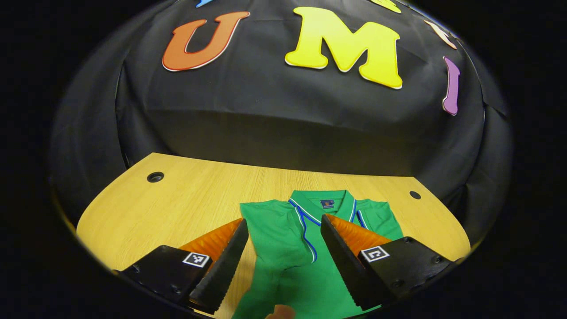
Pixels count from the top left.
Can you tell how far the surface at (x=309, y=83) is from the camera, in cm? 29cm
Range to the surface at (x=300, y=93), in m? 0.30m
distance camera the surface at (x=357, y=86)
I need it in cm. 29cm
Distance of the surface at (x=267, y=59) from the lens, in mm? 258mm
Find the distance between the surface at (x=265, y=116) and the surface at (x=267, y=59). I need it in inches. 7in
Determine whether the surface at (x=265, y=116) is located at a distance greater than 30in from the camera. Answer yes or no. No
